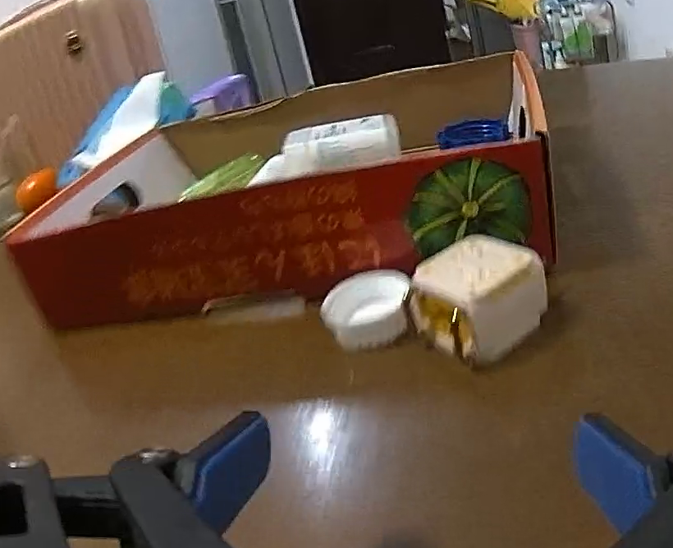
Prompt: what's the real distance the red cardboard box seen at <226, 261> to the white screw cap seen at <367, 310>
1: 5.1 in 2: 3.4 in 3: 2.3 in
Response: 2: 3.4 in

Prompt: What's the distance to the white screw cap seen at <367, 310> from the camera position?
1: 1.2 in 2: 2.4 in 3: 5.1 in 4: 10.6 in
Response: 4: 10.6 in

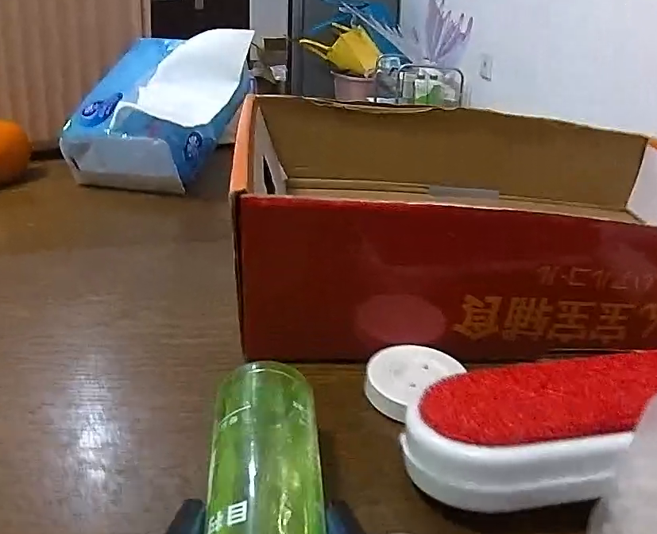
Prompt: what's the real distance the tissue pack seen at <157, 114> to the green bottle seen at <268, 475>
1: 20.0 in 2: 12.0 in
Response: 2: 12.0 in

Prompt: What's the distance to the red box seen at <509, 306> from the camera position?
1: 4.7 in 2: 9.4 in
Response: 2: 9.4 in

